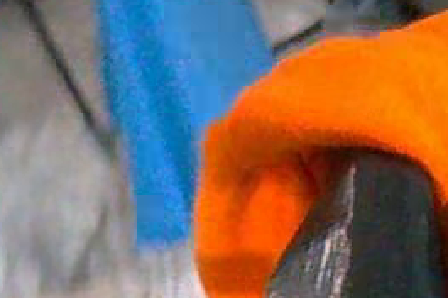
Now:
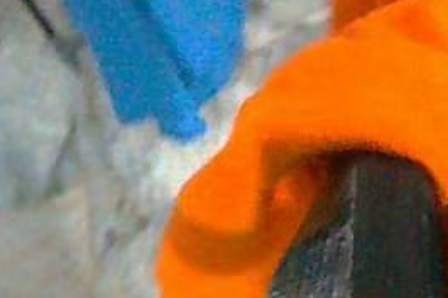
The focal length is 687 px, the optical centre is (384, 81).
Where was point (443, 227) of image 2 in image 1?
on the gripper
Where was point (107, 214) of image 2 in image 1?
out of view
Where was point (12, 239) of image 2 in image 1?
out of view
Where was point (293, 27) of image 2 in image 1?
hidden
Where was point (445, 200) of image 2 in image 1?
on the gripper
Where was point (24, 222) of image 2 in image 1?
out of view
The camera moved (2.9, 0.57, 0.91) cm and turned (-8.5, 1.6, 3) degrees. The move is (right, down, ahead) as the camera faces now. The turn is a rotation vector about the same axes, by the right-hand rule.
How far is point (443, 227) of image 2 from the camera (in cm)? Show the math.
Match in image 1: it moves with the camera, so can't triangulate
Estimated depth ≈ 6.9 cm
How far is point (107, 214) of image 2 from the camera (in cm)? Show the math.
Match in image 1: out of view, so can't triangulate
Estimated depth ≈ 100.6 cm
